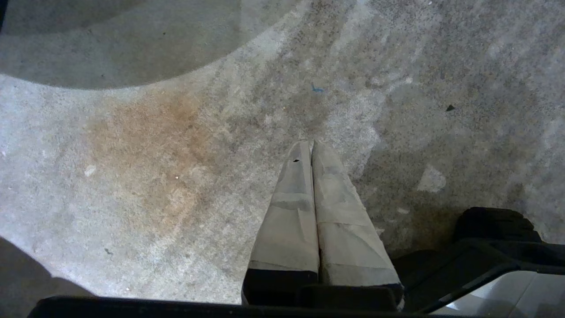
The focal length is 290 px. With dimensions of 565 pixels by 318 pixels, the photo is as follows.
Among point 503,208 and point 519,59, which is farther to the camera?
point 503,208

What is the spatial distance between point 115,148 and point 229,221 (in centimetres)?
25.9

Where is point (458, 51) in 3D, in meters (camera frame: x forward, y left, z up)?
(0.485, -0.305, 0.195)

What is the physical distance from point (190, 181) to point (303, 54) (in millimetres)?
314

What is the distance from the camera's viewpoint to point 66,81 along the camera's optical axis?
0.529 m

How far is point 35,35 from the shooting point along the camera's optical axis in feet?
1.698

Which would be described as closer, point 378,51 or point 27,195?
point 378,51

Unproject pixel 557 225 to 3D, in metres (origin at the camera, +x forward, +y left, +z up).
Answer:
(0.529, -0.516, -0.114)

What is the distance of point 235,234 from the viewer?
0.563 meters

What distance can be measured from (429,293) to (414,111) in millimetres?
311

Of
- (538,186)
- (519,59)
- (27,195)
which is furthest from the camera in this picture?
(27,195)

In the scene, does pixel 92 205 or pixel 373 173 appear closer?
pixel 373 173

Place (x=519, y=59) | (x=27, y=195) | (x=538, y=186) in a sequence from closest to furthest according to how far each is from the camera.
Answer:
(x=519, y=59), (x=538, y=186), (x=27, y=195)

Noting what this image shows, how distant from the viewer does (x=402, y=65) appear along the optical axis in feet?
1.620

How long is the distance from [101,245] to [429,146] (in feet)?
2.198

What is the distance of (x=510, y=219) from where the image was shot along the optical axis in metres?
0.447

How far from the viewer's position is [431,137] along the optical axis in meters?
0.513

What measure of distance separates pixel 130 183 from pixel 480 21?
0.692 metres

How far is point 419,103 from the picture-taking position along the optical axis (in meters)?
0.503

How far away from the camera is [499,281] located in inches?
11.62

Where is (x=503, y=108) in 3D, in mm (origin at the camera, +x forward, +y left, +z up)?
(498, -392, 99)

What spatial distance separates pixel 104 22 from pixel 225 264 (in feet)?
1.652

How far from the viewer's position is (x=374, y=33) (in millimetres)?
487
